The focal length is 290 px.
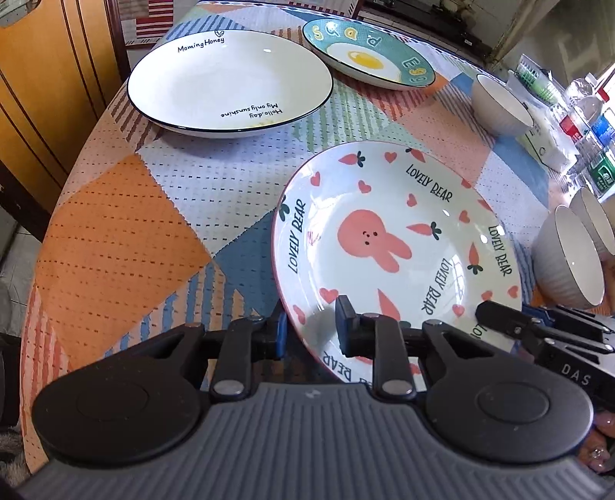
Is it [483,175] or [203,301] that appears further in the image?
[483,175]

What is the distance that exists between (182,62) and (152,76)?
1.94 inches

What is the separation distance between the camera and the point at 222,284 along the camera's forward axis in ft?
0.568

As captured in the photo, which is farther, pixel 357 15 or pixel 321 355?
pixel 357 15

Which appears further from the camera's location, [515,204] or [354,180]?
[515,204]

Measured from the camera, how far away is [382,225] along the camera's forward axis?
0.214 m

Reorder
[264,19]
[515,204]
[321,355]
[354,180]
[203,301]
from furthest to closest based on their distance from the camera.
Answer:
[264,19] > [515,204] > [354,180] > [203,301] > [321,355]

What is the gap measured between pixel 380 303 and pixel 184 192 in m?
0.160

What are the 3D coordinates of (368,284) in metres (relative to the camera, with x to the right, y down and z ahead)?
(0.038, 0.032, 0.188)

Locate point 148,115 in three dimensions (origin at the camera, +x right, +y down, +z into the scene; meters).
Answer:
(-0.125, -0.094, 0.181)

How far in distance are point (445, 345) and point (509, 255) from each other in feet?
0.590

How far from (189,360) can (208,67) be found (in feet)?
1.012

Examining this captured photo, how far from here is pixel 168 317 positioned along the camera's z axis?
0.154 metres

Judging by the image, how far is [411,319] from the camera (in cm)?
18.3

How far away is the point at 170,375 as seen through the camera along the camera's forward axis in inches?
2.34

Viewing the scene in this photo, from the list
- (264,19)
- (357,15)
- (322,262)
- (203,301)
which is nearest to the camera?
(203,301)

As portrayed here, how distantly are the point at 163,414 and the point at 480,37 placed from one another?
6.191 feet

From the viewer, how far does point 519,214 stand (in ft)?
0.947

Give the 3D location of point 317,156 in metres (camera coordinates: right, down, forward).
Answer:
(0.005, -0.056, 0.196)

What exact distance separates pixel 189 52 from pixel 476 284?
0.378 m

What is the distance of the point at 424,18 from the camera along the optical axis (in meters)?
1.011

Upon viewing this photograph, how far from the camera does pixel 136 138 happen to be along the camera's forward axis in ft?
0.691

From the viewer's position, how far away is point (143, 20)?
864 millimetres
